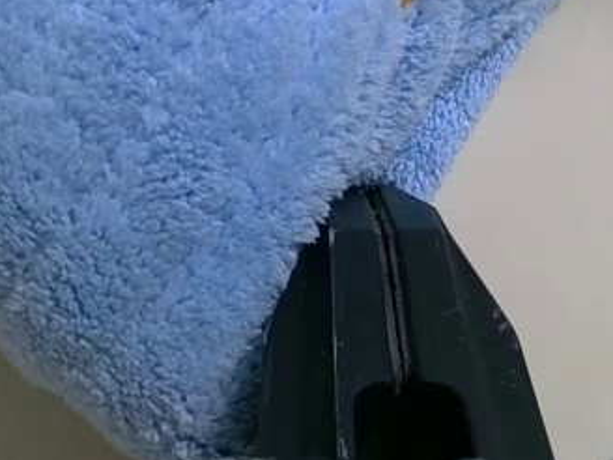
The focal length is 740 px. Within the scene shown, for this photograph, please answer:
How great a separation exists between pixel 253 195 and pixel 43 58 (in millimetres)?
30

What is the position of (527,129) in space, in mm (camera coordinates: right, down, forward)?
(45, -20, 147)

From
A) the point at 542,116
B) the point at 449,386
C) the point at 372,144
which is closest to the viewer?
the point at 449,386

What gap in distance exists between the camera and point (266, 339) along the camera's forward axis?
0.09 metres

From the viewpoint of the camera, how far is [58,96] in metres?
0.09

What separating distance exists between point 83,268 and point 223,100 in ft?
0.09

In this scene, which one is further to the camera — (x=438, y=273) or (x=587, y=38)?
(x=587, y=38)

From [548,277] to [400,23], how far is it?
0.186ft

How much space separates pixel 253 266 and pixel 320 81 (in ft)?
0.09

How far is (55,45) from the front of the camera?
0.09 metres

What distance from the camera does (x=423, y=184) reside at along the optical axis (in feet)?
0.41

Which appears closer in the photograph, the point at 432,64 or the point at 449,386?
the point at 449,386

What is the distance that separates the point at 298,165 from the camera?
9.7 centimetres

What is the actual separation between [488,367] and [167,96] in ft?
0.16

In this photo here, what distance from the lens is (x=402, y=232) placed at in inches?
3.83

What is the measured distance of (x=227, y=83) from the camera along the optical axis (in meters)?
0.09

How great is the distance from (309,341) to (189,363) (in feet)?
0.05

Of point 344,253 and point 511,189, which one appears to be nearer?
point 344,253

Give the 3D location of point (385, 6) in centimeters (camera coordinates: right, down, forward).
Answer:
(1.2, -3.4, 10.8)

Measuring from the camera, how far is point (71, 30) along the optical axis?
3.45 inches

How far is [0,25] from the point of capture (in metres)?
0.09

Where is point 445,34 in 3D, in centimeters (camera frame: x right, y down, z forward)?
(2.3, -3.2, 11.9)

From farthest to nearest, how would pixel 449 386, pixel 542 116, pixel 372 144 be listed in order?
pixel 542 116, pixel 372 144, pixel 449 386
